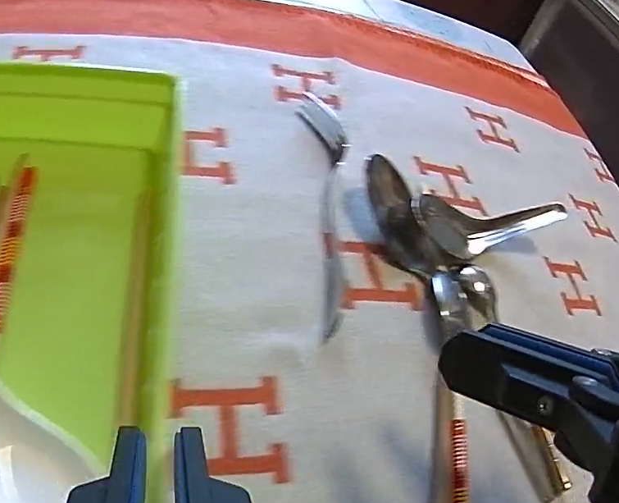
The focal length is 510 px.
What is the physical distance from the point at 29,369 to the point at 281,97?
9.15 inches

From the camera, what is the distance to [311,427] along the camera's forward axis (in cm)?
19.8

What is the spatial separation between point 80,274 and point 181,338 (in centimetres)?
5.1

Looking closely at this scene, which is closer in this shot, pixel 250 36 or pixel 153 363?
pixel 153 363

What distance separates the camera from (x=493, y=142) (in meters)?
0.396

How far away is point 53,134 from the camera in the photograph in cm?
23.1

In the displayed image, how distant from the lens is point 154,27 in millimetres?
330

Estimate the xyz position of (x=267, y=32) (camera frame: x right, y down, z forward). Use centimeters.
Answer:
(-2.4, -17.2, 37.2)

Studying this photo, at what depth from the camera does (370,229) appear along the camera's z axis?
10.89 inches

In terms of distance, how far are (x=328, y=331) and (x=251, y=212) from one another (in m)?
0.071

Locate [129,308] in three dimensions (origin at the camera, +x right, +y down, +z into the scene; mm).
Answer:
(-73, 23, 195)

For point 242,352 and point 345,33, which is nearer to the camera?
point 242,352

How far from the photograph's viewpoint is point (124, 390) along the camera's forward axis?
0.174 m

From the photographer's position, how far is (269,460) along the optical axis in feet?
0.601

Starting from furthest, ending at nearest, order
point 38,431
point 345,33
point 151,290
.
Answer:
point 345,33
point 151,290
point 38,431

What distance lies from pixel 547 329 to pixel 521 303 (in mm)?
24

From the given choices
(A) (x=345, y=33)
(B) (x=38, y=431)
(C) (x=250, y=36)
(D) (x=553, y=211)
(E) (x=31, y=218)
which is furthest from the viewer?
(A) (x=345, y=33)

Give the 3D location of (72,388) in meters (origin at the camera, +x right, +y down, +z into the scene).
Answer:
(-0.087, 0.051, 0.167)

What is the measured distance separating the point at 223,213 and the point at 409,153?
15.0 centimetres

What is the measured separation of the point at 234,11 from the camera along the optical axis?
37.8cm

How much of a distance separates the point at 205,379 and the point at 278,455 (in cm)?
4.2

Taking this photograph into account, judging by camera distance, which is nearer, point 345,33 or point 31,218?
point 31,218

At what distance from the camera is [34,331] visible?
0.174 metres
